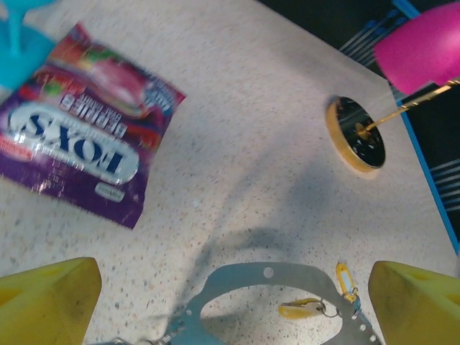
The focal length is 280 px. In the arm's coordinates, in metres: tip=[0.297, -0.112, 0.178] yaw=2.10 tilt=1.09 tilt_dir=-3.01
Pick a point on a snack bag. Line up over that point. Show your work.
Snack bag: pixel (79, 137)
Spot straight below the gripper: (107, 298)
Offset right in the image ≈ -0.052 m
Offset up in the image ≈ 0.114 m
Image right, in the arm's axes = (cos(yaw), sin(yaw)) = (cos(2.10), sin(2.10)) = (-0.505, 0.863)
Image up, in the arm's axes = (-sin(yaw), cos(yaw)) = (-0.863, -0.505)
Move = offset right · image right + offset up · image up = -0.052 · (-0.505, 0.863) + 0.114 · (-0.863, -0.505) = (-0.072, -0.102) m
Goal = tip + move = (0.297, -0.112) + (-0.072, -0.102) = (0.225, -0.214) m
Distance to move = √((-0.072)² + (-0.102)²) = 0.125 m
Lined up before moving (within 0.02 m)? 0.125 ≥ 0.02, so no
